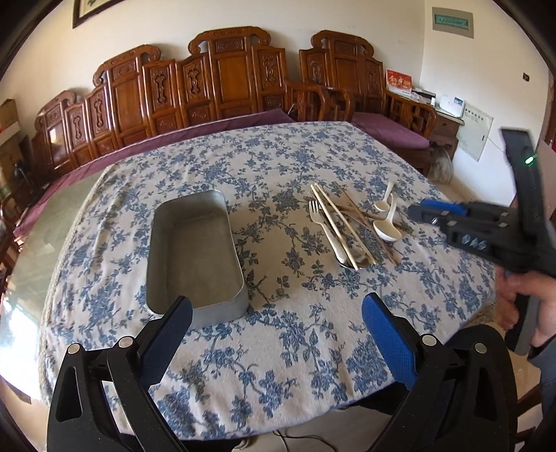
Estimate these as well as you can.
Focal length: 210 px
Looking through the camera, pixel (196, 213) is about 36.3 centimeters away.
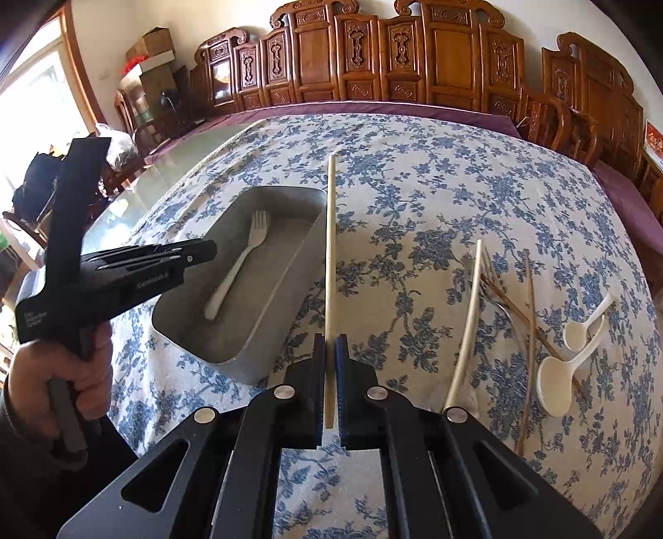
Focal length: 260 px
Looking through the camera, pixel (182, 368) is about 22.1 centimeters away.
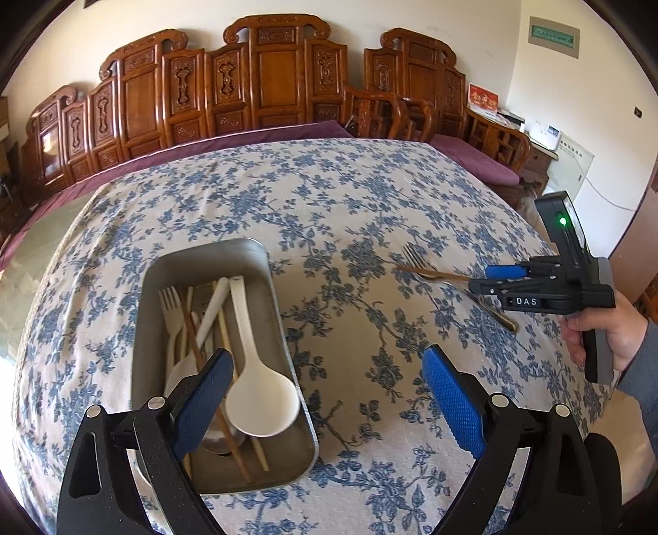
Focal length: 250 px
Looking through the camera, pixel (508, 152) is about 97.9 centimeters away.
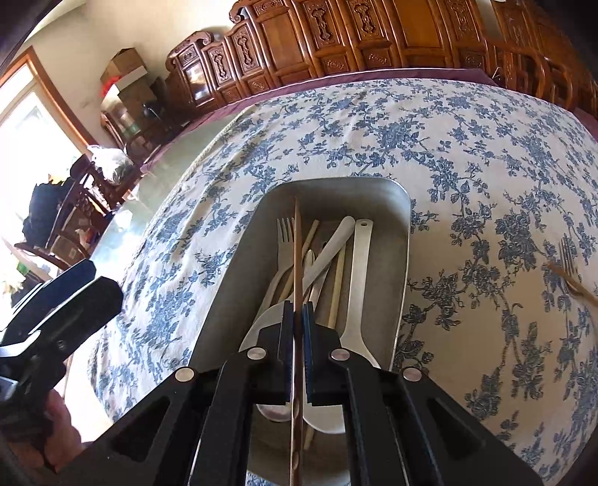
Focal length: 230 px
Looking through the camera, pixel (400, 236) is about 18.2 centimeters away.
